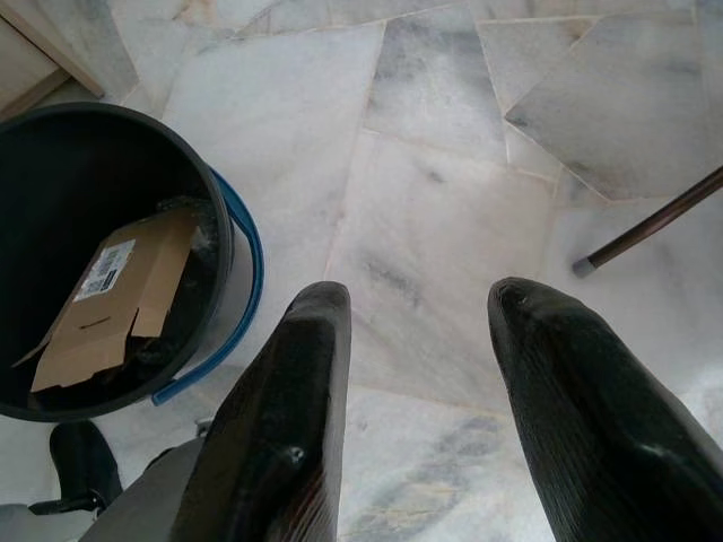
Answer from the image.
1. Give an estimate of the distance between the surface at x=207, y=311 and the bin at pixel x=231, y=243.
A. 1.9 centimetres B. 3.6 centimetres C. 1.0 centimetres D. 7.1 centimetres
D.
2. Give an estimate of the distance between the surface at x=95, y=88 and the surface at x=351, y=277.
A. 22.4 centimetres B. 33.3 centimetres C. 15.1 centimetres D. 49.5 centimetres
D.
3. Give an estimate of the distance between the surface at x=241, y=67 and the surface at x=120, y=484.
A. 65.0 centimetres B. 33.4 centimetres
A.
